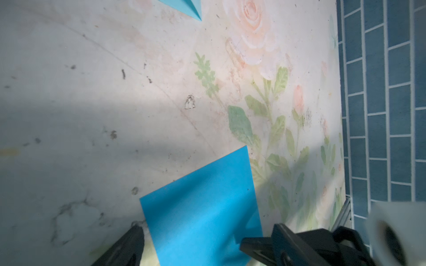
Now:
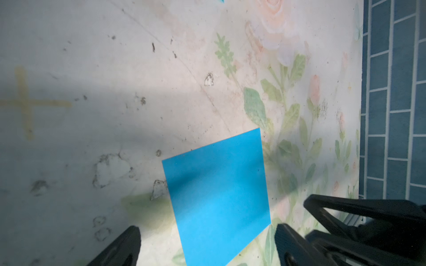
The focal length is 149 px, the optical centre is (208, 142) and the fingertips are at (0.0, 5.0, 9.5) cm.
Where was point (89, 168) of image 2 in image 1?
[47, 224]
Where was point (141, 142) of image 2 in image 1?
[113, 181]
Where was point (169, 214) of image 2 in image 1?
[151, 257]
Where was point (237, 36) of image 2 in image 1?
[218, 54]
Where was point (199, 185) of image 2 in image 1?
[184, 217]
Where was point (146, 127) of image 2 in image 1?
[118, 164]
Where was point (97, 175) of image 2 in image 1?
[58, 231]
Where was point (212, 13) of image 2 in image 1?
[190, 33]
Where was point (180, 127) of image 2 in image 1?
[160, 158]
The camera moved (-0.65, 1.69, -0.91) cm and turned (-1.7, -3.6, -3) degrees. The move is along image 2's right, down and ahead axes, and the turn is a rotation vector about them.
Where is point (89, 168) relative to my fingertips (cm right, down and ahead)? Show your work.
Same point in image 1: (47, 224)
Lens distortion: small
Corrected for the turn = (47, 224) rotated by (1.7, 3.6, 3) degrees = (65, 206)
Parallax in y = 206 - 168 = 38 px
Pixels from centre = 206 - 142 = 64 px
Depth = (focal length · move down - pixels from centre · move ahead) / parallax = (149 · 1.69 - 64 · (-0.91)) / 38 = (251.81 - (-58.24)) / 38 = 310.05 / 38 = 8.2 cm
Right of the camera = (x - centre x) · depth / focal length = (89 - 208) · 8.2 / 149 = -6.5 cm
Down from the camera = (y - centre y) · depth / focal length = (168 - 142) · 8.2 / 149 = 1.4 cm
Offset = (right, down, depth) - fingertips = (-6.5, 1.4, 8.2) - (0.0, 5.0, 9.5) = (-6.5, -3.6, -1.3) cm
Between the fingers? no
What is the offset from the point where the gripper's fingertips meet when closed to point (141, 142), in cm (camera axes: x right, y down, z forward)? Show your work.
Same point in image 1: (113, 181)
Lens distortion: small
Corrected for the turn = (113, 181) rotated by (1.7, 3.6, 3) degrees = (125, 170)
Parallax in y = 170 - 142 = 28 px
Pixels from centre = 170 - 142 = 28 px
Depth = (focal length · move down - pixels from centre · move ahead) / parallax = (149 · 1.69 - 28 · (-0.91)) / 28 = (251.81 - (-25.48)) / 28 = 277.29 / 28 = 9.9 cm
Right of the camera = (x - centre x) · depth / focal length = (141 - 208) · 9.9 / 149 = -4.5 cm
Down from the camera = (y - centre y) · depth / focal length = (142 - 142) · 9.9 / 149 = 0.0 cm
Offset = (right, down, depth) - fingertips = (-4.5, 0.0, 9.9) - (0.0, 5.0, 9.5) = (-4.5, -5.0, 0.4) cm
Between the fingers? no
